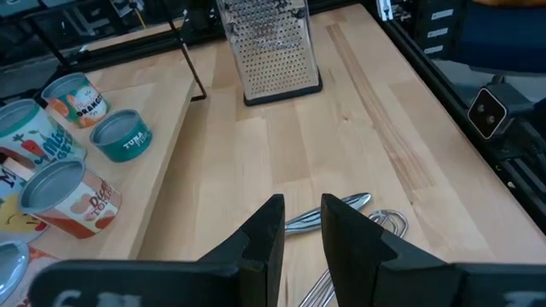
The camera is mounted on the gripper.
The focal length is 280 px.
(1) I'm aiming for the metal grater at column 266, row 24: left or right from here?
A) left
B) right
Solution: A) left
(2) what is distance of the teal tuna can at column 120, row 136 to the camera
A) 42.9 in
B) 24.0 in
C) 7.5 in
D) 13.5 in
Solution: D) 13.5 in
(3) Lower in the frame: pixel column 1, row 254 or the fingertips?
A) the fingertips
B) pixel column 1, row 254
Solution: B) pixel column 1, row 254
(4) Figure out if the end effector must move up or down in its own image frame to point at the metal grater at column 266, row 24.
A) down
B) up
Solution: B) up
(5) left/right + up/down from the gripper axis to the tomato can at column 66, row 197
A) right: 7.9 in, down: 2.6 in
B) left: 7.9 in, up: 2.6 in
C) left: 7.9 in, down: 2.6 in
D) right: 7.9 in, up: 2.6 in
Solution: C) left: 7.9 in, down: 2.6 in
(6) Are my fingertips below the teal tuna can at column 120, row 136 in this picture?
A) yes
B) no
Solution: A) yes
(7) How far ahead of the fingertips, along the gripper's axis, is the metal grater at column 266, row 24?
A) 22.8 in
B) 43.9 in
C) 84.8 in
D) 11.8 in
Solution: D) 11.8 in
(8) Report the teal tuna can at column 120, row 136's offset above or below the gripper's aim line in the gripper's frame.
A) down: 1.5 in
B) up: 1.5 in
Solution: A) down: 1.5 in
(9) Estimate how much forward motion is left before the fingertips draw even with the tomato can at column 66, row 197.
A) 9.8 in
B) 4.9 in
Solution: B) 4.9 in
